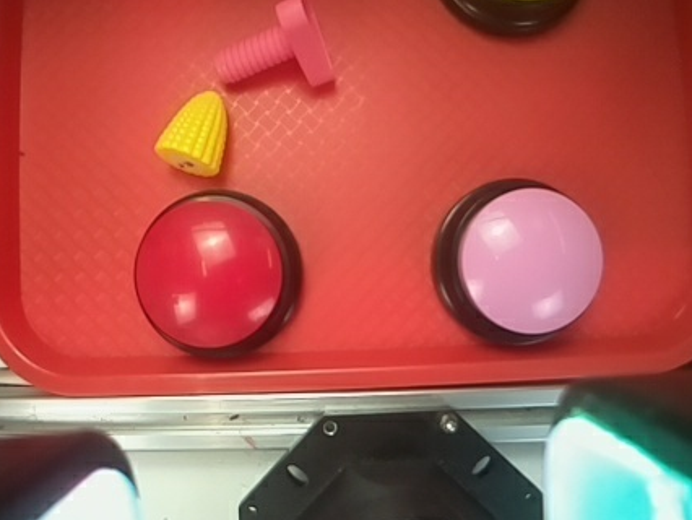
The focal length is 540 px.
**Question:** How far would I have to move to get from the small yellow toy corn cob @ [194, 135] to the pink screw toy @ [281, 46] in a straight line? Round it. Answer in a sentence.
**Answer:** A straight line from the small yellow toy corn cob @ [194, 135] to the pink screw toy @ [281, 46] would be 0.06 meters long.

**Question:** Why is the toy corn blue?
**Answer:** The toy corn isn't blue; it's yellow.

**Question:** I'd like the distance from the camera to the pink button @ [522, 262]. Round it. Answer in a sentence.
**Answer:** The picture puts the pink button @ [522, 262] at a depth of 0.26 meters.

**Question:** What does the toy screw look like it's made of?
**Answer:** It looks like it's made of plastic.

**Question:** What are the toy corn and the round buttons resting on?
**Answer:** They are resting on a red tray with a textured surface.

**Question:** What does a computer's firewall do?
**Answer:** Filters network traffic

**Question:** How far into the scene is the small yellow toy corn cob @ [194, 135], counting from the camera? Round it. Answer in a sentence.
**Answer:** The small yellow toy corn cob @ [194, 135] appears at a camera distance of 0.27 meters.

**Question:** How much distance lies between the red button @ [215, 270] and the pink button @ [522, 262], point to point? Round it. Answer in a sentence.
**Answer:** The actual distance between the red button @ [215, 270] and the pink button @ [522, 262] is close to 0.15 meters.

